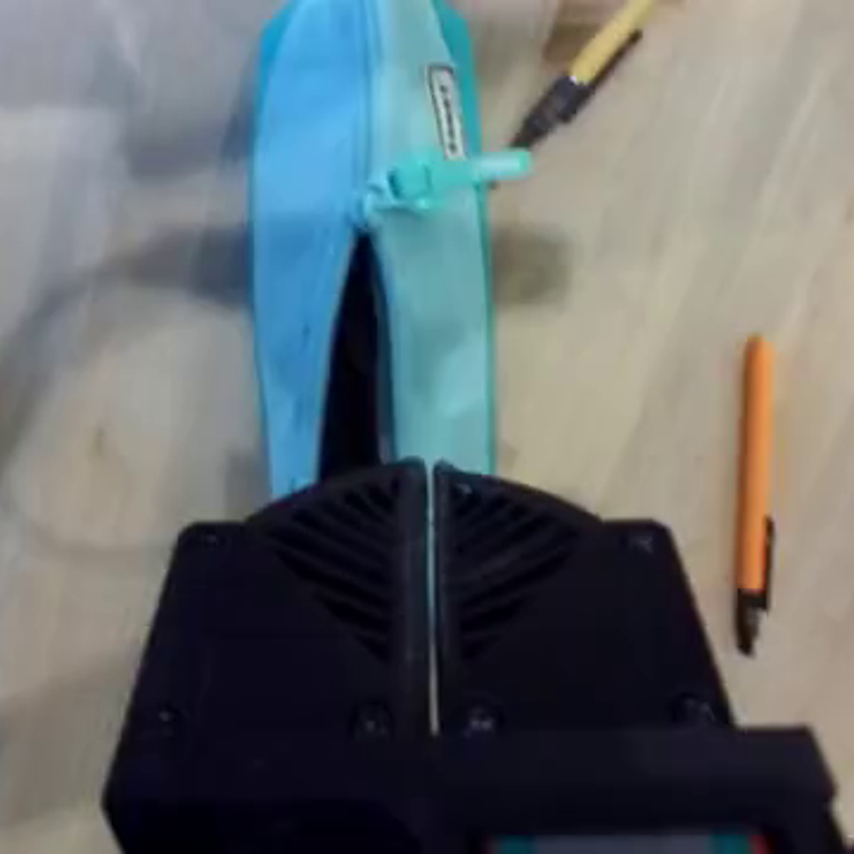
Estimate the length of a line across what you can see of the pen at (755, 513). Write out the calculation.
True size ≈ 14.0 cm
Endpoints: (755, 335), (755, 641)
Apparent size = 641 - 335 = 306 px
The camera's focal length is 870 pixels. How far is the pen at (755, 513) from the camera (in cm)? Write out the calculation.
Distance from the camera = focal length * true size / apparent size = 870 * 14.0 / 306 = 39.8 cm
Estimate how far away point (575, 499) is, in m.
0.379
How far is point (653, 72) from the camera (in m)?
0.341
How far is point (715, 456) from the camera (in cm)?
38.1
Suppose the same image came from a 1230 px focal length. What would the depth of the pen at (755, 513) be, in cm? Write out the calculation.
Distance from the camera = focal length * true size / apparent size = 1230 * 14.0 / 306 = 56.3 cm
